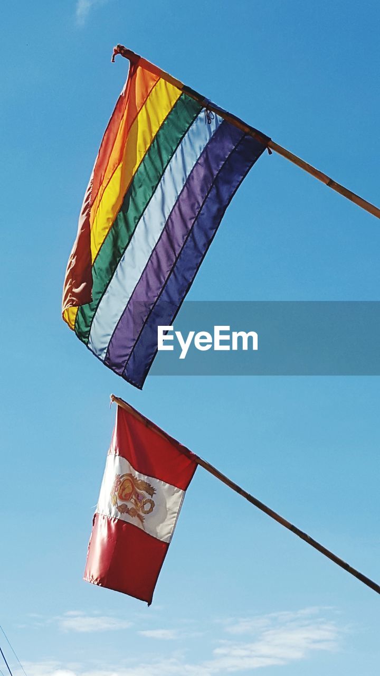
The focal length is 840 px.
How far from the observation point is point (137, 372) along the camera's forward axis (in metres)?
13.1

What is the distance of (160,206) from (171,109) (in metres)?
1.46

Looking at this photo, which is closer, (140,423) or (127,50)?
(127,50)

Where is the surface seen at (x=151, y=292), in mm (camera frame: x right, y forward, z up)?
(-592, 12805, 688)

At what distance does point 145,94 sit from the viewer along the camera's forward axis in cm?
1288

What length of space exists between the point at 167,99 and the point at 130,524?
731 cm

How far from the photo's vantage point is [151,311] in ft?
41.9

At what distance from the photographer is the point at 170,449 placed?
1528 centimetres

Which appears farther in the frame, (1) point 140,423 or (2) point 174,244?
(1) point 140,423

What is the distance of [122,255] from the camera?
13.2 m

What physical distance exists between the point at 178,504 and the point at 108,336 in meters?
3.69

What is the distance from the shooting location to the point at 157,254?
42.0 feet

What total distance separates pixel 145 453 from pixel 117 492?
856mm

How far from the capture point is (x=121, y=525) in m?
14.9

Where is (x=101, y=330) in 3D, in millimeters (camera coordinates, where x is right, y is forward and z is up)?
(-1431, 13594, 115)

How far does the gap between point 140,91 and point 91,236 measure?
2.37m

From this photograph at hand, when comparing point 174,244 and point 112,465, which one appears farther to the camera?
point 112,465

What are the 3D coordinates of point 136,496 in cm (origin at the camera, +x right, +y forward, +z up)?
(-96, 1512, -285)

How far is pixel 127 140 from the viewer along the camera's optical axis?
12.9 m

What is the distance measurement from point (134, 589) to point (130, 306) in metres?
5.00

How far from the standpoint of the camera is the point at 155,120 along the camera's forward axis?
12.8 m
